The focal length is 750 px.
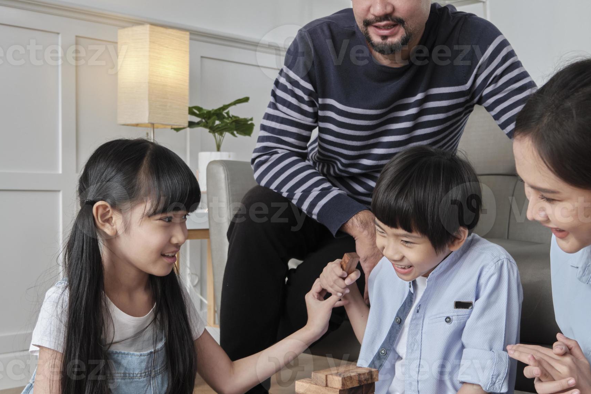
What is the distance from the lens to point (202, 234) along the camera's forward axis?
7.80 feet

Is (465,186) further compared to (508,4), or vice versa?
(508,4)

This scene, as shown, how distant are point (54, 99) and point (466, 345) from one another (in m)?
1.64

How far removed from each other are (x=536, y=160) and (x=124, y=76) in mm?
1713

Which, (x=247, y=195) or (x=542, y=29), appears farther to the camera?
(x=542, y=29)

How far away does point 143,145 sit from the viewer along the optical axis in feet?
3.93

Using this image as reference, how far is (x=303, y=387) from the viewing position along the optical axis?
0.90 m

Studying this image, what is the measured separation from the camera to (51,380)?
1092 mm

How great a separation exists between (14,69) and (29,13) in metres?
0.18

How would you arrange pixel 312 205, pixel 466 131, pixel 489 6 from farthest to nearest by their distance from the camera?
pixel 489 6 → pixel 466 131 → pixel 312 205

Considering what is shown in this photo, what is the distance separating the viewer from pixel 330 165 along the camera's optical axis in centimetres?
166

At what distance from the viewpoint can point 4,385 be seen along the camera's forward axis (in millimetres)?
2262

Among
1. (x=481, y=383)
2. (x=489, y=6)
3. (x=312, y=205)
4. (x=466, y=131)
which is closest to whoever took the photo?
(x=481, y=383)

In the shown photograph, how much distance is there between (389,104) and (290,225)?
1.08 feet

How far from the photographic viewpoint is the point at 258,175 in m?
1.64

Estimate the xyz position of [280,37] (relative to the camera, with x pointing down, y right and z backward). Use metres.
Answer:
(-0.63, -0.06, -3.05)

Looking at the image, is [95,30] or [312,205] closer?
[312,205]

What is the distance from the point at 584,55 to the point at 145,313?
786mm

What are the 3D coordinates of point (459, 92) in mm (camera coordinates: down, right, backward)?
(-217, 342, -1570)

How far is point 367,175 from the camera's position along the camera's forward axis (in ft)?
5.31

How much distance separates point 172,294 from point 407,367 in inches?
16.5

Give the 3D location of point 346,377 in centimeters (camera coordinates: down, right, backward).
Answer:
(21, 6, -88)

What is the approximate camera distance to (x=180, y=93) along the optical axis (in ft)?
7.96
